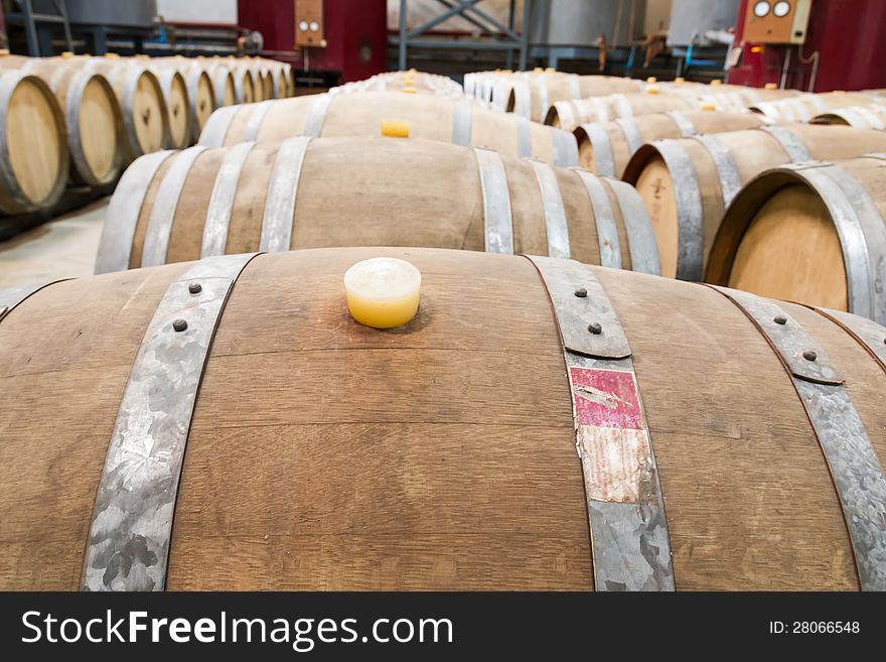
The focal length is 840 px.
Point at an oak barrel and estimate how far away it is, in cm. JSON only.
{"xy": [366, 206], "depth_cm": 138.4}
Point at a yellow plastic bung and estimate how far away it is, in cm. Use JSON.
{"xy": [383, 291], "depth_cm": 78.7}
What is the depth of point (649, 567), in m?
0.671
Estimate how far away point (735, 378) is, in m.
0.799
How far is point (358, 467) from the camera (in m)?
0.697
